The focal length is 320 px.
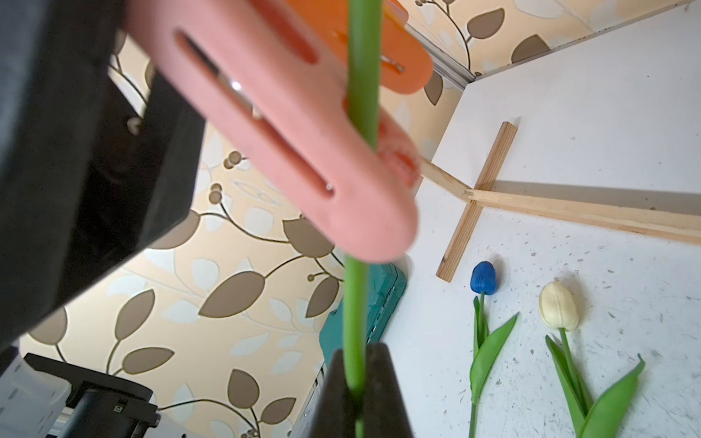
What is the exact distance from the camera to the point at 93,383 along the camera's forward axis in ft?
1.21

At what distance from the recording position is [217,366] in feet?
2.53

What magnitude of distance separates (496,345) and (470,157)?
0.33 m

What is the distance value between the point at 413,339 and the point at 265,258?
37.3 centimetres

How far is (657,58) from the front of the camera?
33.8 centimetres

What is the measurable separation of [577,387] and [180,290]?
713 mm

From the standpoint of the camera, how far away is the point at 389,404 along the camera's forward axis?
7.5 cm

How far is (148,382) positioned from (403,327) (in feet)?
1.92

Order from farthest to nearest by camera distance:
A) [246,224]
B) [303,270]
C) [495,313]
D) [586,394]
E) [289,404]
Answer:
[289,404] > [303,270] > [246,224] > [495,313] > [586,394]

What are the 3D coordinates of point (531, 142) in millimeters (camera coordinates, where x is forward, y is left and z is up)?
(470, -276, 111)

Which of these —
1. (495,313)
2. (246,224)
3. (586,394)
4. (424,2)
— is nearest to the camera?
(586,394)

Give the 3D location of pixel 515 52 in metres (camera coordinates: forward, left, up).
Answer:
(0.568, -0.313, 0.295)

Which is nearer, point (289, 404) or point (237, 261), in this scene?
point (237, 261)

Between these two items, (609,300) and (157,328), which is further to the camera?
(157,328)

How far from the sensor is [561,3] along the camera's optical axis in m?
0.42

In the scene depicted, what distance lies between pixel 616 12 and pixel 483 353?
0.46 metres

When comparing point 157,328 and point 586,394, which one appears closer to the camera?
point 586,394

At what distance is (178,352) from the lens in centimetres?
74.3

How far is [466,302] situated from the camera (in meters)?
0.48

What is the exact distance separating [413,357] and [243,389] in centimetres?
47.4

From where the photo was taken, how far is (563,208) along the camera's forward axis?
34.2 cm

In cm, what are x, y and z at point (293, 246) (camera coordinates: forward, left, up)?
(75.3, 13.4, -5.8)

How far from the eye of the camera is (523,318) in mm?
385
